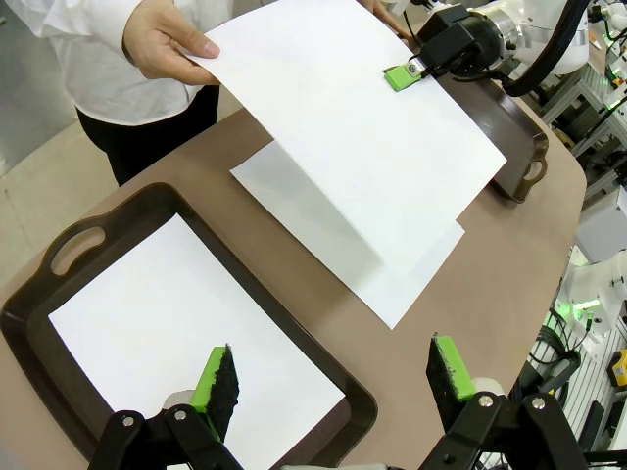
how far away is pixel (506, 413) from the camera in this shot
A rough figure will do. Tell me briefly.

Around 9 cm.

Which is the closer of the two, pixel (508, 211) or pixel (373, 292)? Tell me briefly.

Pixel (373, 292), by the look of it.

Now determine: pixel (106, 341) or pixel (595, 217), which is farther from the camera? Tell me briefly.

pixel (595, 217)

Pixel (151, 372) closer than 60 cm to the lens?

Yes.

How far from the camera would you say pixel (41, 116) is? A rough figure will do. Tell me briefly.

Its depth is about 131 cm.

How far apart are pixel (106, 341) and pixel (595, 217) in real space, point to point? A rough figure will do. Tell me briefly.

Roughly 217 cm.

